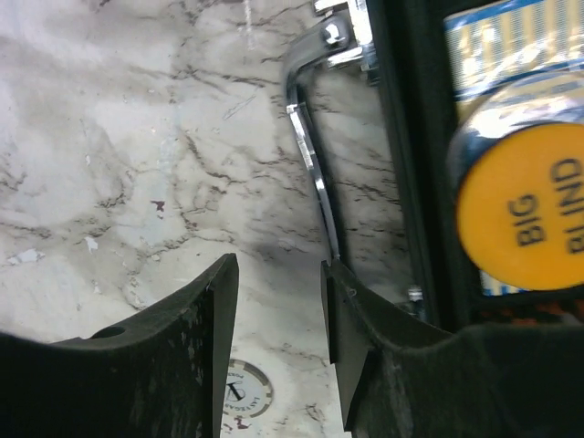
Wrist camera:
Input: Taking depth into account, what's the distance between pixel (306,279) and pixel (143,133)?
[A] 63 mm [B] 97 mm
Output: B
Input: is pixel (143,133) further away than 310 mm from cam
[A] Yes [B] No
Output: B
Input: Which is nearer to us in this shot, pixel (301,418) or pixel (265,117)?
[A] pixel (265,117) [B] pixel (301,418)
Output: A
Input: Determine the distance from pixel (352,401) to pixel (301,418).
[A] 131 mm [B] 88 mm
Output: A
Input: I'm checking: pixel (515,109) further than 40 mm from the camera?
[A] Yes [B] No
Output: A
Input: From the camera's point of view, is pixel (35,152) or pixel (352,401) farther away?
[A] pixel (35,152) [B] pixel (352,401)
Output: A
